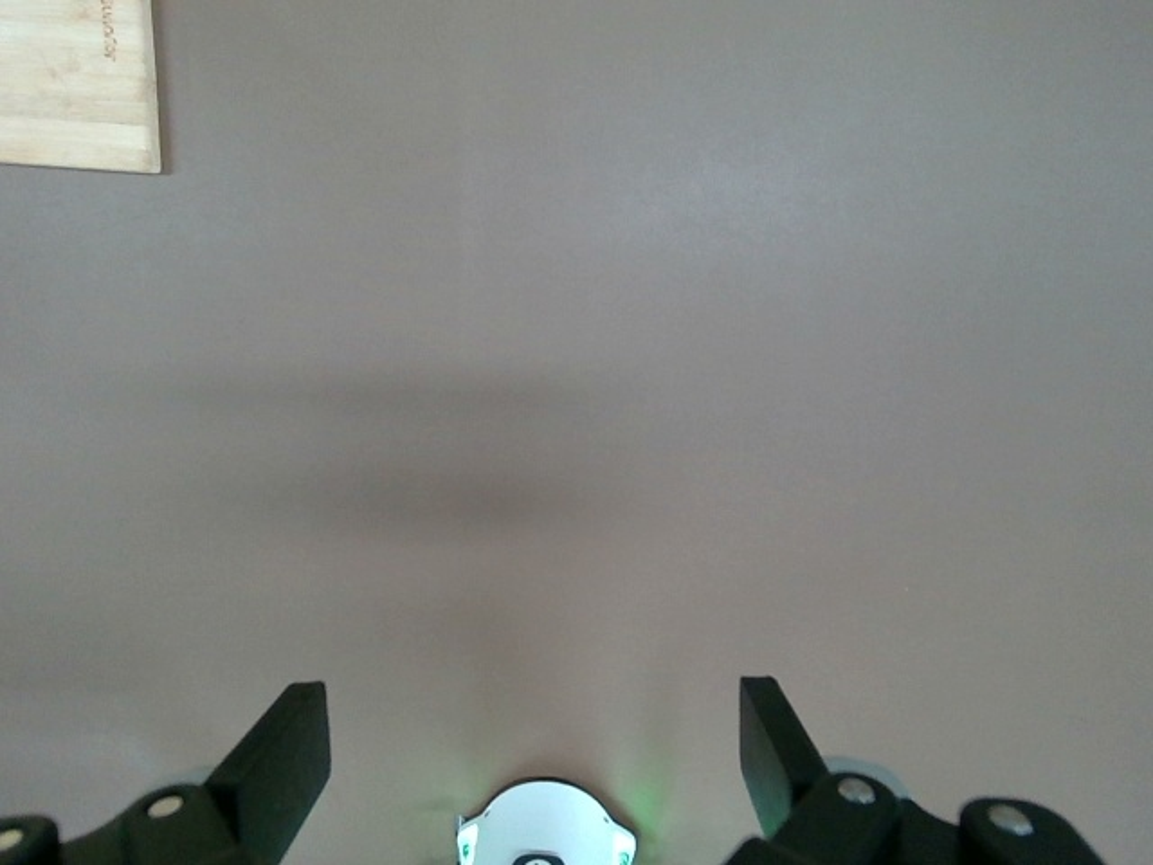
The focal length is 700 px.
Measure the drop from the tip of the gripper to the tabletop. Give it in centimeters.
47.0 centimetres.

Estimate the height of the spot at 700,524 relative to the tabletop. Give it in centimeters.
0.0 centimetres.

